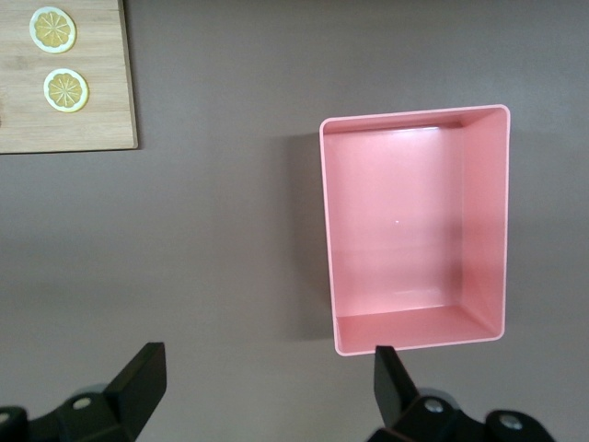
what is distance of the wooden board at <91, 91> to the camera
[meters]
0.497 m.
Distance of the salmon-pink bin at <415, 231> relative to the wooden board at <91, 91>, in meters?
0.523 m.
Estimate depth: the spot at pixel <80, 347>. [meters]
0.582 m.
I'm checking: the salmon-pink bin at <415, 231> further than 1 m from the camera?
No.
